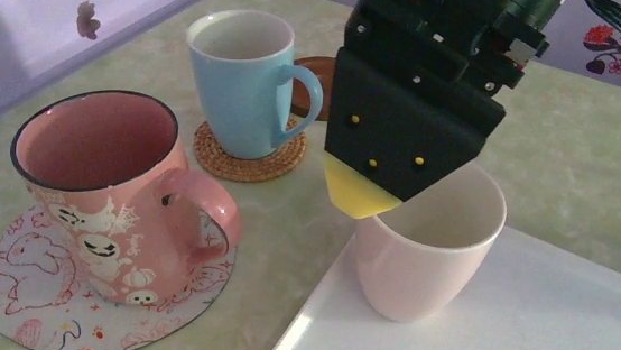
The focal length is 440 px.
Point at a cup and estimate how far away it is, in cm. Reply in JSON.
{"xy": [241, 48], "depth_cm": 37.7}
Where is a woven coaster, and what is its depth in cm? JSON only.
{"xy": [244, 171], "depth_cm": 39.8}
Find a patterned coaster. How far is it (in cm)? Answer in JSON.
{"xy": [47, 311], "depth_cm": 30.3}
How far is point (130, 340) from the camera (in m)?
0.293
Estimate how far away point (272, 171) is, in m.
0.400
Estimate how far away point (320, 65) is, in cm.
50.6
